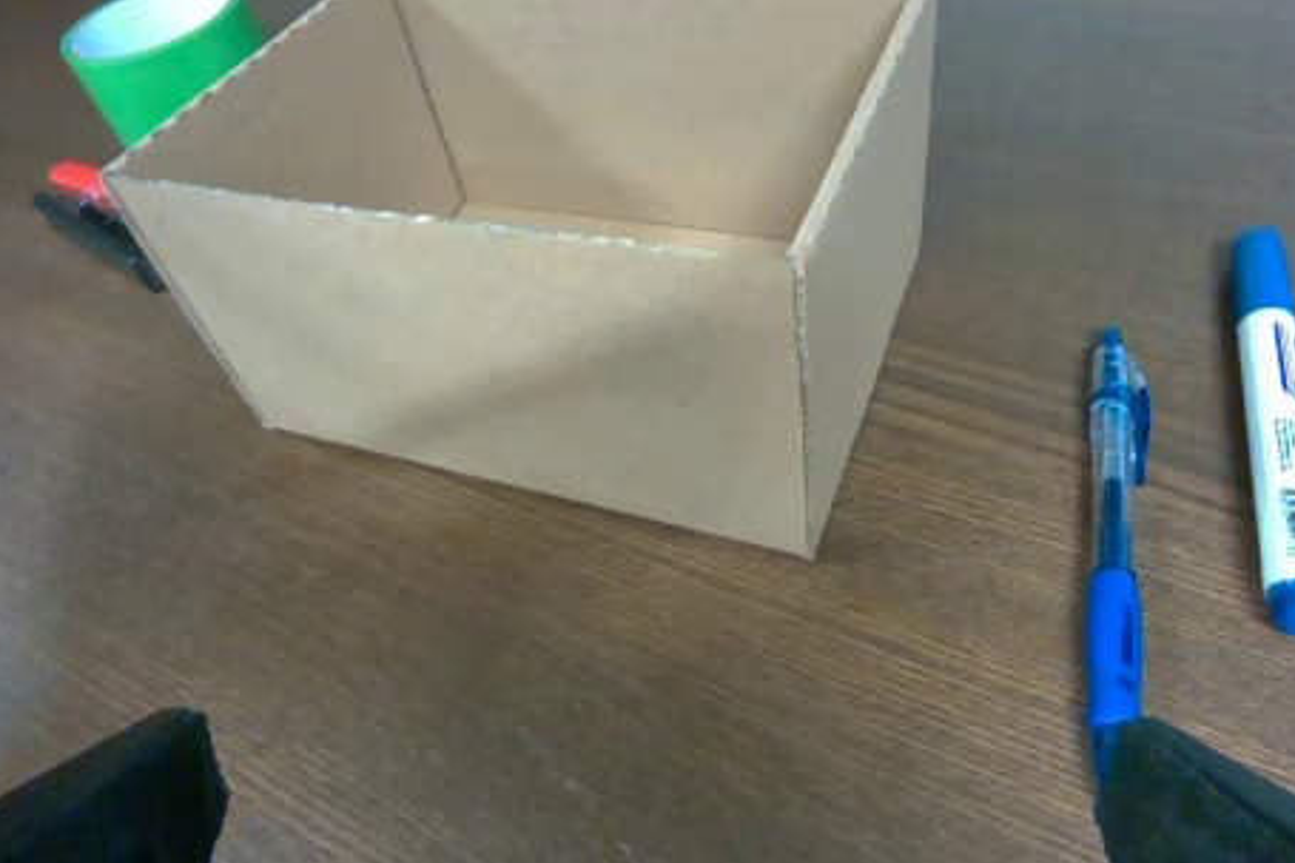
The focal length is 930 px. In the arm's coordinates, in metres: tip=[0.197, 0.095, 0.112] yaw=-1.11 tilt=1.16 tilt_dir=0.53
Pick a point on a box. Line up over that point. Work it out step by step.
Box: at (516, 280)
Where the gripper would land: below the picture
Offset right in the picture ≈ -0.041 m
Offset up in the picture ≈ 0.126 m
Picture right, in the arm's axes = (cos(yaw), sin(yaw)) = (cos(-1.11), sin(-1.11)) = (0.445, -0.896)
Picture up, in the arm's axes = (-sin(yaw), cos(yaw)) = (0.896, 0.445)
Move = offset right × picture right + offset up × picture up = -0.041 × (0.445, -0.896) + 0.126 × (0.896, 0.445) = (0.095, 0.093) m
Target = tip + move = (0.197, 0.095) + (0.095, 0.093) = (0.292, 0.188) m
Length of the move = √(0.095² + 0.093²) = 0.133 m
Lined up to begin with (within 0.02 m)? 0.133 ≥ 0.02, so no
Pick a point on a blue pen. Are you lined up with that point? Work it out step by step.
Blue pen: at (1122, 400)
Where the gripper would land: below the picture
Offset right in the picture ≈ 0.112 m
Offset up in the picture ≈ 0.140 m
Picture right, in the arm's axes = (cos(yaw), sin(yaw)) = (cos(-1.11), sin(-1.11)) = (0.445, -0.896)
Picture up, in the arm's axes = (-sin(yaw), cos(yaw)) = (0.896, 0.445)
Move = offset right × picture right + offset up × picture up = 0.112 × (0.445, -0.896) + 0.140 × (0.896, 0.445) = (0.175, -0.038) m
Target = tip + move = (0.197, 0.095) + (0.175, -0.038) = (0.372, 0.057) m
Length of the move = √(0.175² + (-0.038)²) = 0.179 m
Lined up (within 0.02 m)? 0.179 ≥ 0.02, so no
